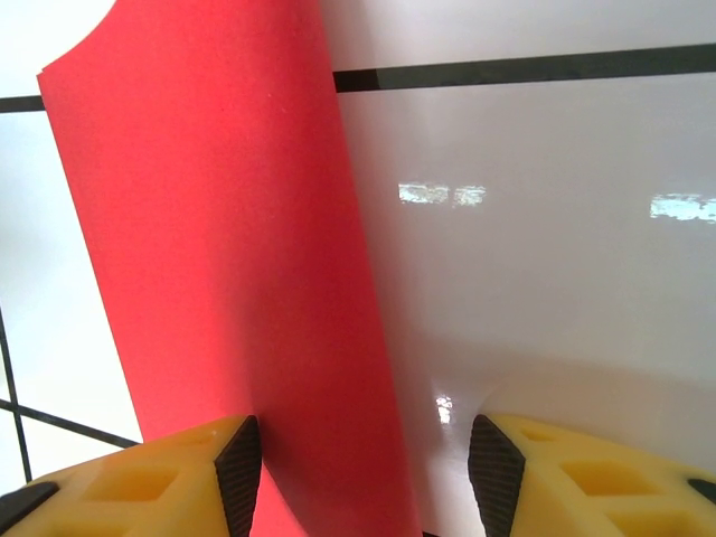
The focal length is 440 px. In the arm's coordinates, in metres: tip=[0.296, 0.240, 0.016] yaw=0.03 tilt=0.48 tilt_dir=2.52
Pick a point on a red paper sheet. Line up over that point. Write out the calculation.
Red paper sheet: at (195, 118)
Where the gripper would land: (370, 431)
Error right in the picture ≈ -0.038 m
Error up in the picture ≈ 0.068 m
Picture right, in the arm's axes = (cos(yaw), sin(yaw)) = (cos(0.03), sin(0.03)) = (1.000, 0.030)
Picture up, in the arm's axes = (-sin(yaw), cos(yaw)) = (-0.030, 1.000)
Move = error right · picture right + error up · picture up = -0.038 · (1.000, 0.030) + 0.068 · (-0.030, 1.000) = (-0.040, 0.067) m
Target = tip + move = (0.296, 0.240) + (-0.040, 0.067) = (0.256, 0.307) m
Distance to move = √((-0.040)² + 0.067²) = 0.078 m
Lined up to begin with (within 0.02 m)? 0.078 ≥ 0.02, so no
